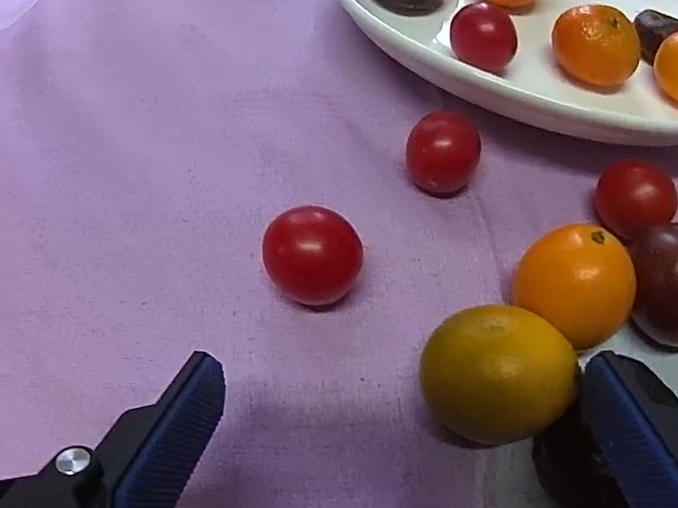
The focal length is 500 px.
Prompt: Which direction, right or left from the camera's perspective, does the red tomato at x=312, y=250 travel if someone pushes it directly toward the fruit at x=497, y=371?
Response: Right.

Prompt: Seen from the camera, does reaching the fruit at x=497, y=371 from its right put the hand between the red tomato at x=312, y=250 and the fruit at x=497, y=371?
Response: No.

